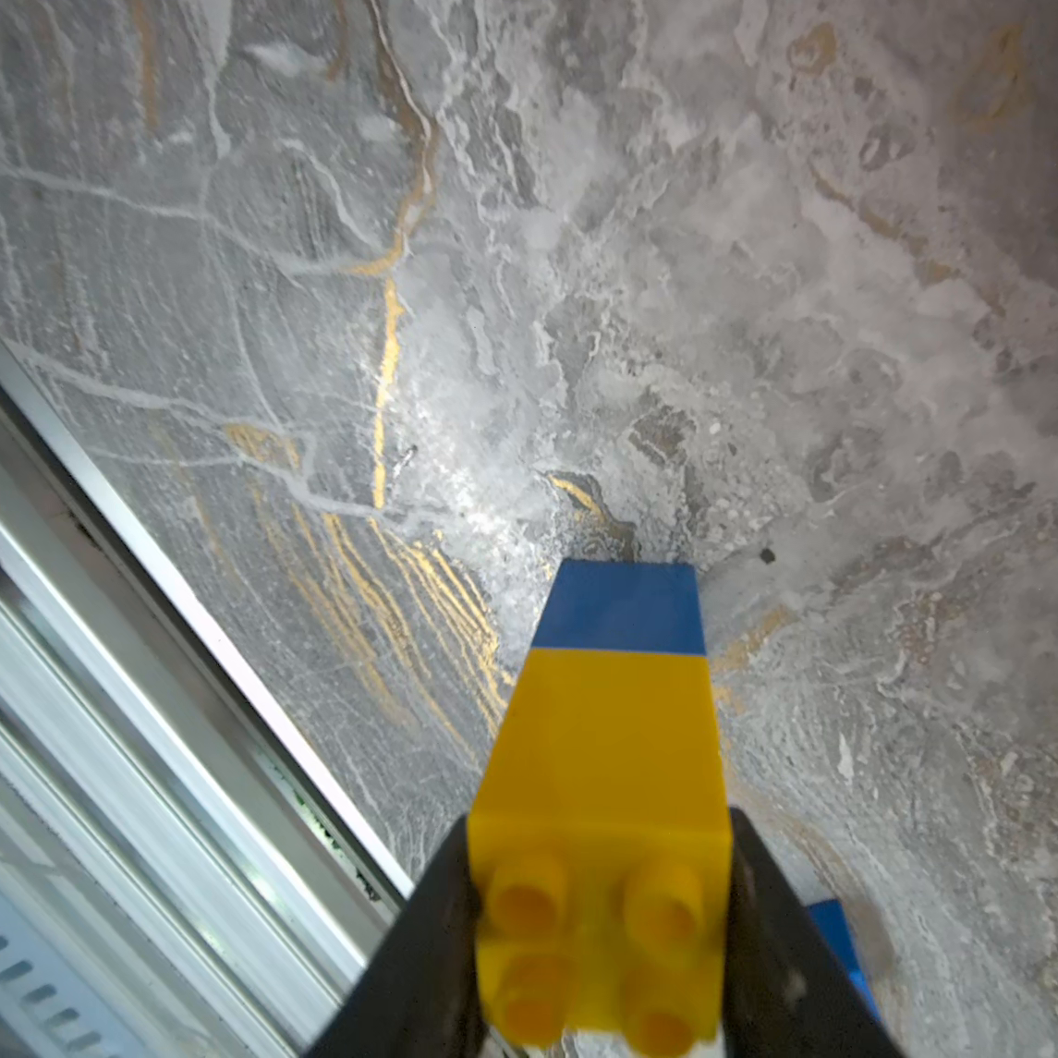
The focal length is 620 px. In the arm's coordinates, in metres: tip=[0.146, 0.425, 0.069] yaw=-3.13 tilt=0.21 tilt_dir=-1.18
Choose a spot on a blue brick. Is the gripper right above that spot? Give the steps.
Blue brick: pixel (618, 605)
Going straight down, the gripper lands at: (611, 849)
Offset right in the picture ≈ -0.002 m
Offset up in the picture ≈ 0.021 m
Picture right, in the arm's axes = (cos(yaw), sin(yaw)) = (cos(-3.13), sin(-3.13)) = (-1.000, -0.012)
Picture up, in the arm's axes = (-sin(yaw), cos(yaw)) = (0.012, -1.000)
Move = offset right · picture right + offset up · picture up = -0.002 · (-1.000, -0.012) + 0.021 · (0.012, -1.000) = (0.002, -0.021) m
New position = tip + move = (0.146, 0.425) + (0.002, -0.021) = (0.148, 0.404) m
Length of the move = √(0.002² + (-0.021)²) = 0.021 m
Lined up (within 0.02 m)? 0.021 ≥ 0.02, so no
